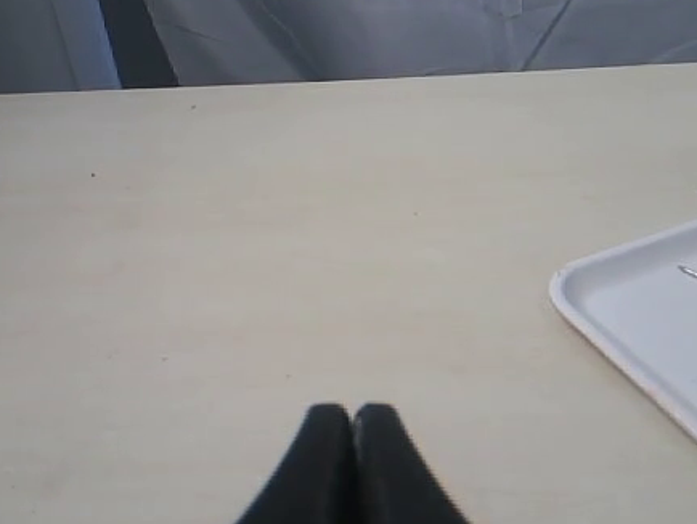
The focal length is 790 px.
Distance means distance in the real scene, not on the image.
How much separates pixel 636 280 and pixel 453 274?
94 millimetres

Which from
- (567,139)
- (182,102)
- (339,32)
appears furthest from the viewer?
(339,32)

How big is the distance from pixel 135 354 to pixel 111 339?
19 mm

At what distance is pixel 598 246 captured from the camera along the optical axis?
1.457 ft

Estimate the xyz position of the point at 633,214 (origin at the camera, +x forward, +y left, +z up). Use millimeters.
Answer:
(469, -168, 28)

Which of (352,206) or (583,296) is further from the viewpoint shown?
(352,206)

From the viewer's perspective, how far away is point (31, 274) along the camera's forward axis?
1.509 feet

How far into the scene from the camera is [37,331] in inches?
16.38

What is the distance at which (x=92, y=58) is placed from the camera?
103.4 centimetres

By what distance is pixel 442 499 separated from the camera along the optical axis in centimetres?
9.0

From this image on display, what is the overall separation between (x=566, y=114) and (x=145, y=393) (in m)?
0.374

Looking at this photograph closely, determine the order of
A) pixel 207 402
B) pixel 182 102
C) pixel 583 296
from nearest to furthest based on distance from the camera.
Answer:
pixel 207 402 < pixel 583 296 < pixel 182 102

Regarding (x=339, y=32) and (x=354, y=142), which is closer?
(x=354, y=142)

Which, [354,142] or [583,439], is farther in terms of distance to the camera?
[354,142]

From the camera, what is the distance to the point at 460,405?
13.87 inches

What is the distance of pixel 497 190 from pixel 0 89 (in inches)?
29.86

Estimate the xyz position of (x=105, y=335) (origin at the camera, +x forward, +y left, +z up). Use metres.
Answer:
(0.410, 0.126, -0.038)

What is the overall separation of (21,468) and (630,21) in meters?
0.661

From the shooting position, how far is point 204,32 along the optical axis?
0.869 m

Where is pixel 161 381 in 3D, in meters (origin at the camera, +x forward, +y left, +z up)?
(0.378, 0.089, -0.057)

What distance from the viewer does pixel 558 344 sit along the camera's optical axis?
381 millimetres

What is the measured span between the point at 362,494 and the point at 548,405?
10.70 inches

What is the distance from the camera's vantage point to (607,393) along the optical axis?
1.156ft
